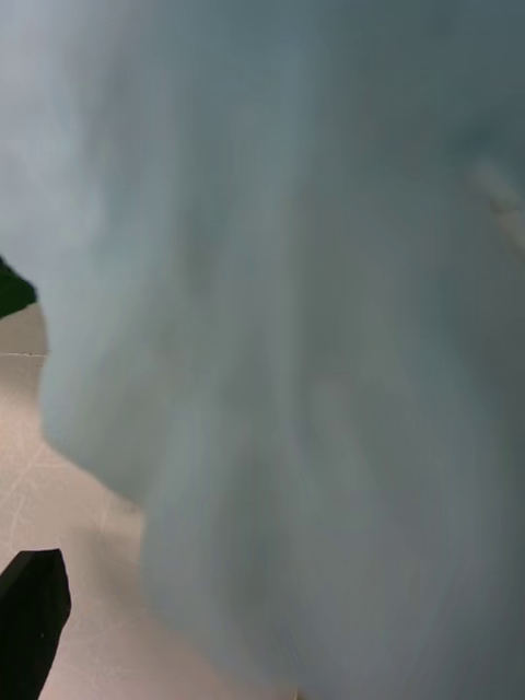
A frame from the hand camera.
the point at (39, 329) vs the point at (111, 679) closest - the point at (39, 329)
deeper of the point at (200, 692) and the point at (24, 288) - the point at (200, 692)
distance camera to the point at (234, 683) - 13.6cm
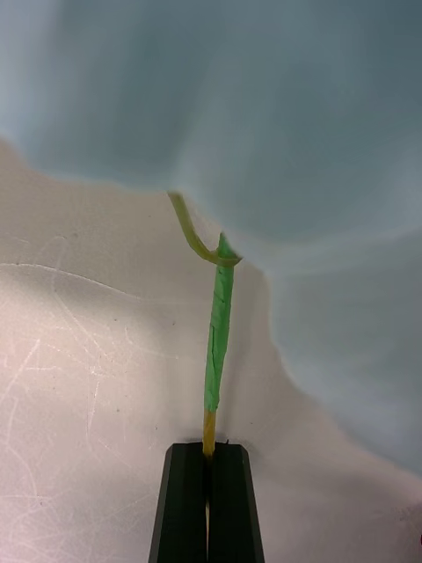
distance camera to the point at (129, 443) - 10.9cm
